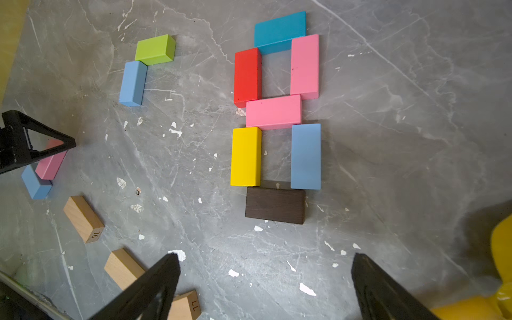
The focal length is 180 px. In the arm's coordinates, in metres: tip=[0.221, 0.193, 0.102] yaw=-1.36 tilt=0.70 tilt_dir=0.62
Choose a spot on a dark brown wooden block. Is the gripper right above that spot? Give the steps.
Dark brown wooden block: pixel (275, 205)
Going straight down, the gripper lands at: (291, 230)
Offset right in the picture: about -0.013 m
Offset up in the picture: about 0.024 m
Picture right, in the arm's axes = (cos(yaw), sin(yaw)) = (cos(-1.36), sin(-1.36)) = (0.209, -0.978)
Picture up, in the arm's axes = (-sin(yaw), cos(yaw)) = (0.978, 0.209)
Move = offset right * picture right + offset up * picture up = -0.013 * (0.209, -0.978) + 0.024 * (0.978, 0.209) = (0.021, 0.018) m
New position = tip + move = (0.221, 0.193) + (0.021, 0.018) = (0.242, 0.211) m
Length of the move = sqrt(0.021^2 + 0.018^2) = 0.028 m
Lined up (within 0.02 m)? 0.028 >= 0.02, so no
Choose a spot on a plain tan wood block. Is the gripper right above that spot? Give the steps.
Plain tan wood block: pixel (83, 217)
Going straight down, the gripper lands at: (291, 230)
Offset right in the picture: about -0.294 m
Offset up in the picture: about 0.002 m
Picture right, in the arm's axes = (cos(yaw), sin(yaw)) = (cos(-1.36), sin(-1.36)) = (0.209, -0.978)
Picture up, in the arm's axes = (-sin(yaw), cos(yaw)) = (0.978, 0.209)
Move = offset right * picture right + offset up * picture up = -0.294 * (0.209, -0.978) + 0.002 * (0.978, 0.209) = (-0.059, 0.288) m
New position = tip + move = (0.221, 0.193) + (-0.059, 0.288) = (0.162, 0.481) m
Length of the move = sqrt((-0.059)^2 + 0.288^2) = 0.294 m
Lined up (within 0.02 m)? 0.294 >= 0.02, so no
